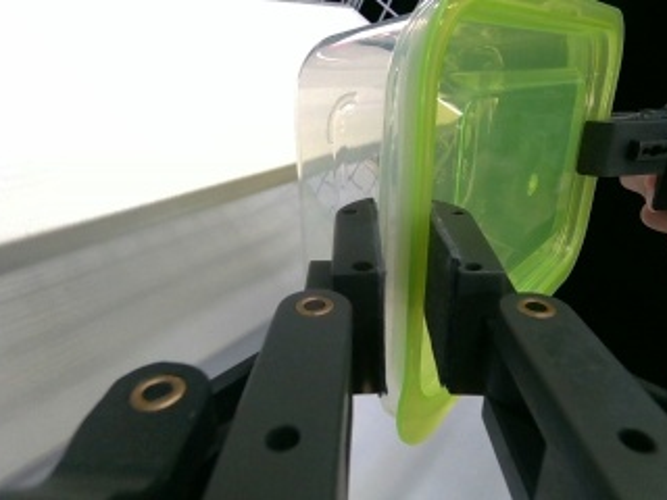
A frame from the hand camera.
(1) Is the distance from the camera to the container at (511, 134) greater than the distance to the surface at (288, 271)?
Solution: no
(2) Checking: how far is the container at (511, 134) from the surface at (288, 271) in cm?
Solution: 28.1
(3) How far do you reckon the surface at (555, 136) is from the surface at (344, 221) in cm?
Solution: 13.2
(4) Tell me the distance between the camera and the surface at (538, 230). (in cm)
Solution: 20.2
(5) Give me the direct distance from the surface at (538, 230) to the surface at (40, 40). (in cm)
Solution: 52.8
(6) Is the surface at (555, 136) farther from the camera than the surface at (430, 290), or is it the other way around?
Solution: surface at (555, 136)
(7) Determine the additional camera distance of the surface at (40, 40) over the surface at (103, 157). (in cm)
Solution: 6.8
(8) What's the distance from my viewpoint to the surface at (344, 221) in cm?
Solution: 10.4
